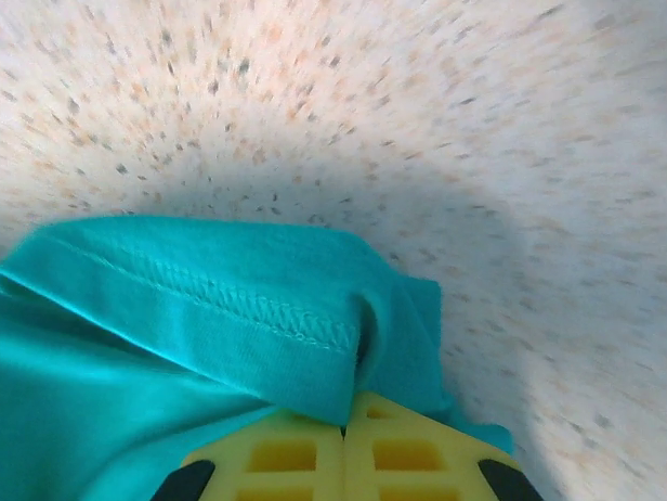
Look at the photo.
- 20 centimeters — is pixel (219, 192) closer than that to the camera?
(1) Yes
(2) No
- 1
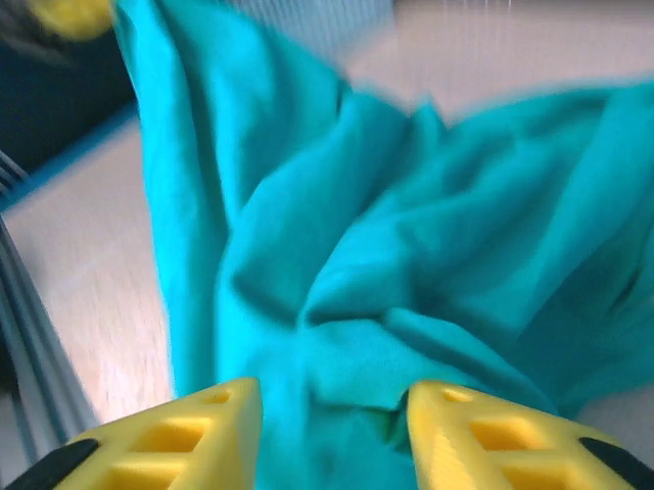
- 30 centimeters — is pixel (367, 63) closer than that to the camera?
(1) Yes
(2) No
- 2
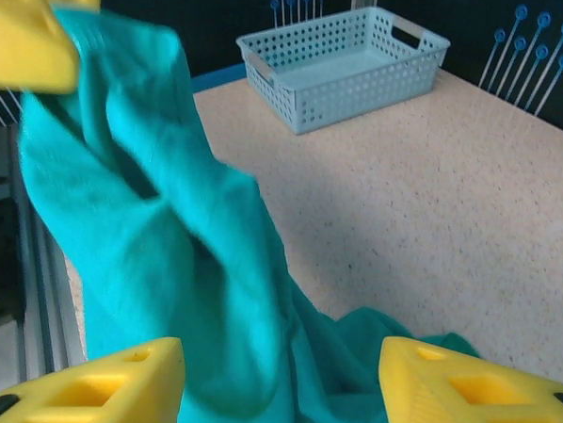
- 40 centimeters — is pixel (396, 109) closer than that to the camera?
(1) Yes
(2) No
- 2
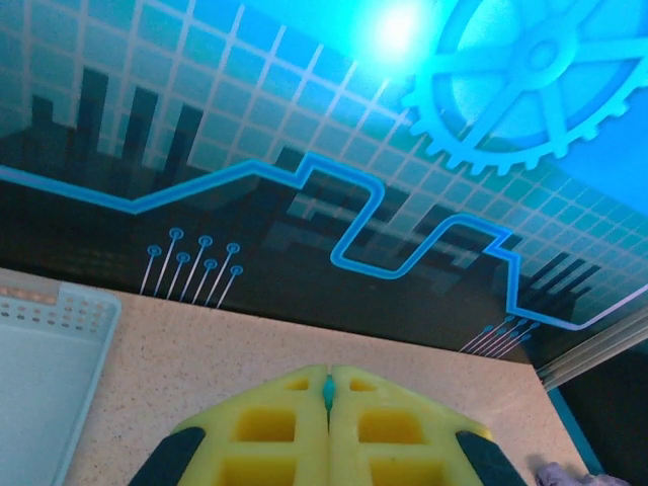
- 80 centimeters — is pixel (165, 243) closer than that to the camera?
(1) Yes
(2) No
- 1
